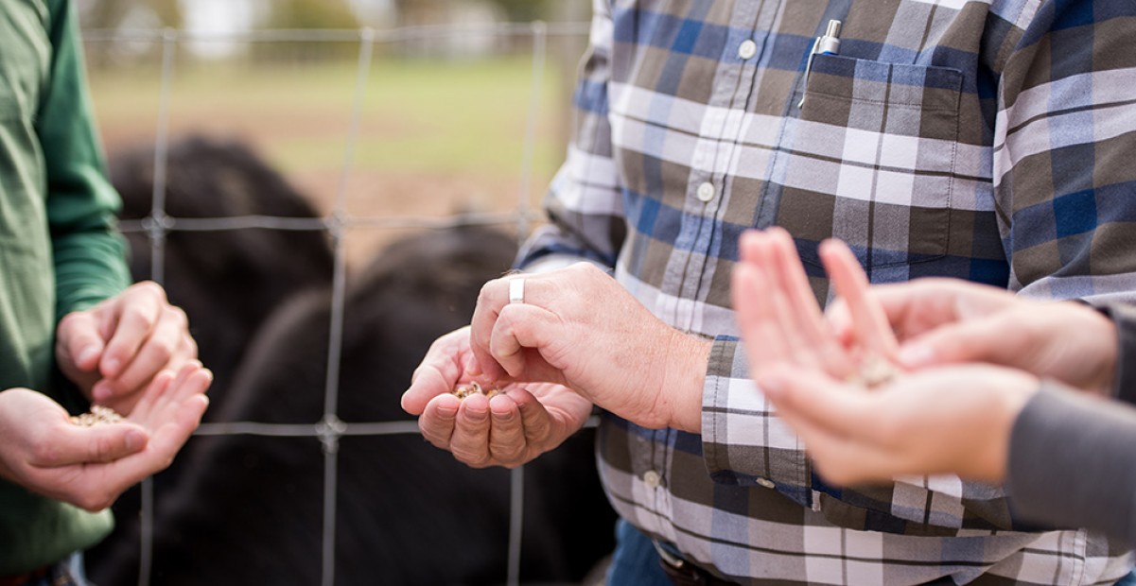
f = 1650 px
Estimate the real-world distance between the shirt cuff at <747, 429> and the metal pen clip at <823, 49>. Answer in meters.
About 0.224 meters.
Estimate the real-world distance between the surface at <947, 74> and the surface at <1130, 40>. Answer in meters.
About 0.098 meters.
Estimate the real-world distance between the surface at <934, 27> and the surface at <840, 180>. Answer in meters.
About 0.099 meters.
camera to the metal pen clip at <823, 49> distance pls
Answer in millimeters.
About 951 millimeters.
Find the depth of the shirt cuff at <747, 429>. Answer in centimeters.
About 92.1 centimeters.
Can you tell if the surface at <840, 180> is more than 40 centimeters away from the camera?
Yep.
